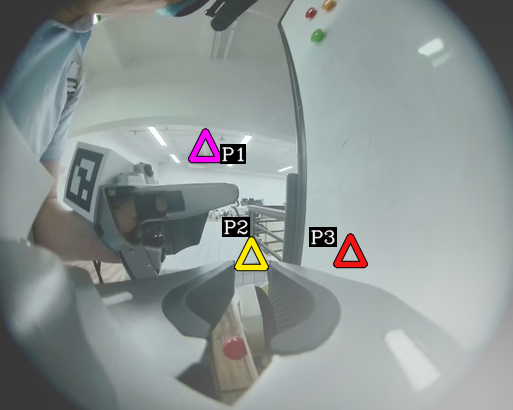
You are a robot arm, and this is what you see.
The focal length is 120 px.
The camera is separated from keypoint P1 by 433.3 centimetres.
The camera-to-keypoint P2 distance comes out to 76.3 centimetres.
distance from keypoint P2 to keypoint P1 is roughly 484.2 centimetres
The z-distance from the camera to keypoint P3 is 10.3 centimetres.
